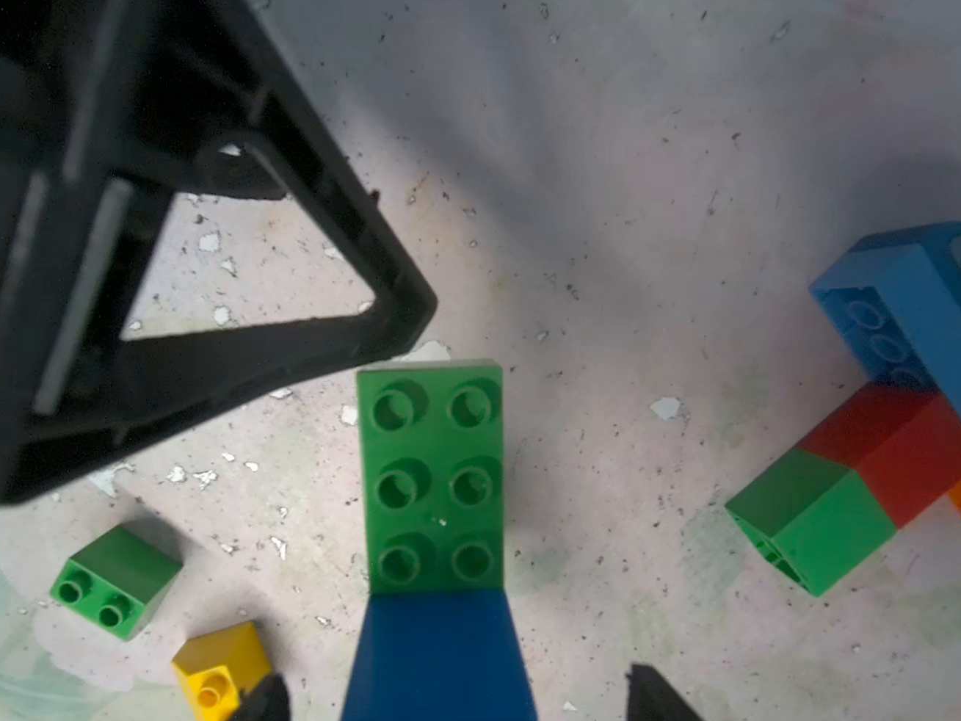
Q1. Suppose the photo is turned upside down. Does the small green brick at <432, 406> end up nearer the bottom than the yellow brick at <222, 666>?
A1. yes

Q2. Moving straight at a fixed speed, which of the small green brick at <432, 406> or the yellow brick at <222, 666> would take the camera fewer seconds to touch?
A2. the small green brick

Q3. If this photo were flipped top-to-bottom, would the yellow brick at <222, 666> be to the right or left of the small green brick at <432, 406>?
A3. left

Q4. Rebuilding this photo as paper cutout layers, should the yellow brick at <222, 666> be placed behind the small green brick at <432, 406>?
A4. yes

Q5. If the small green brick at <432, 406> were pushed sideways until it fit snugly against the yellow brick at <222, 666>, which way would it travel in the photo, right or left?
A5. left

